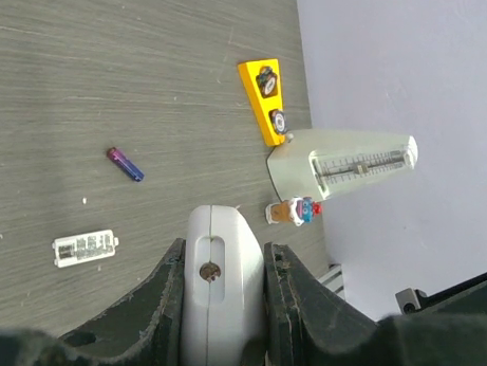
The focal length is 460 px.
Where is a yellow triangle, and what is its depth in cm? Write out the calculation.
Position in the image: (266, 103)
Opposite edges: (257, 60), (269, 145)
Span in the image = sqrt((269 - 257)^2 + (145 - 60)^2) = 86 px
Physical span ≈ 12.3 cm
Depth = focal length * physical span / span in the image = 460 * 12.3 / 86 = 65.8 cm
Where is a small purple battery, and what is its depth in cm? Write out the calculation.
Position in the image: (113, 153)
Opposite edges: (109, 149), (140, 180)
Span in the image = sqrt((140 - 109)^2 + (180 - 149)^2) = 44 px
Physical span ≈ 4.4 cm
Depth = focal length * physical span / span in the image = 460 * 4.4 / 44 = 46.0 cm
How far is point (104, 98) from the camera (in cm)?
43.1
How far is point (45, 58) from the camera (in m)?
0.383
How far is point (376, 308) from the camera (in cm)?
85.6
